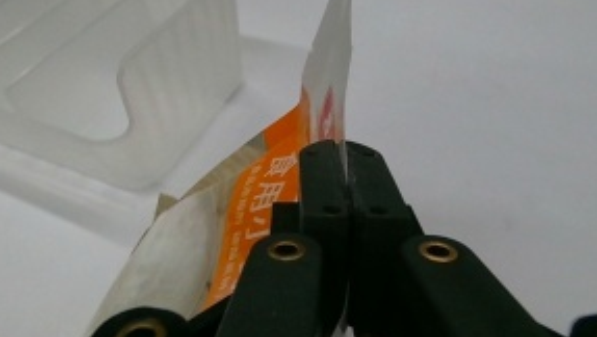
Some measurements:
How far does the camera sit from the spot at pixel (477, 319)?
[A] 5.7 centimetres
[B] 3.3 centimetres
Answer: [A]
The spot at pixel (356, 206) is it farther from camera than the spot at pixel (431, 130)?
[A] No
[B] Yes
Answer: [A]
What's the as-the-crow-flies distance from the spot at pixel (356, 206) to the spot at pixel (477, 319)?
[A] 3.3 centimetres
[B] 5.6 centimetres
Answer: [A]
How much distance separates the camera from the spot at pixel (435, 244)?
[A] 7.4 centimetres
[B] 14.2 centimetres
Answer: [A]
Could you estimate how far the spot at pixel (150, 88) is from the camera?
[A] 23.9 centimetres
[B] 39.8 centimetres
[C] 14.4 centimetres
Answer: [A]
